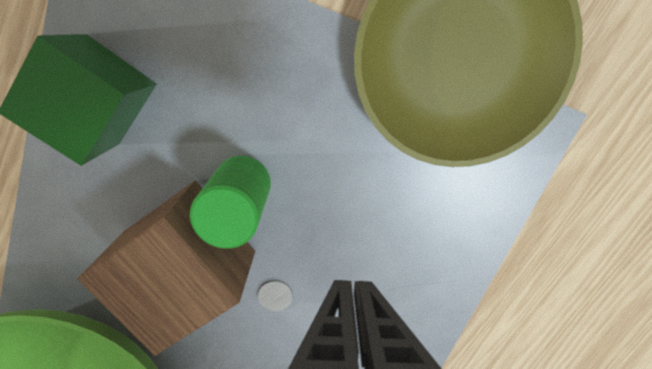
Please tell me the depth of the cube @ x=167, y=275 as seen from the camera. (in millimeters) Just the number.
185
Does the gap between the lens and the point at x=169, y=71 exceed 100 mm?
yes
The block @ x=76, y=95 and the coin @ x=275, y=295: which one is nearer to the camera?
block
How far back from the lens is the bowl @ x=466, y=74 (millimeters)? Just the number.
201
i need the depth for the cylinder @ x=231, y=203
(in millimeters) Just the number.
176
Distance of the point at x=70, y=346 from camera < 120 mm?
no
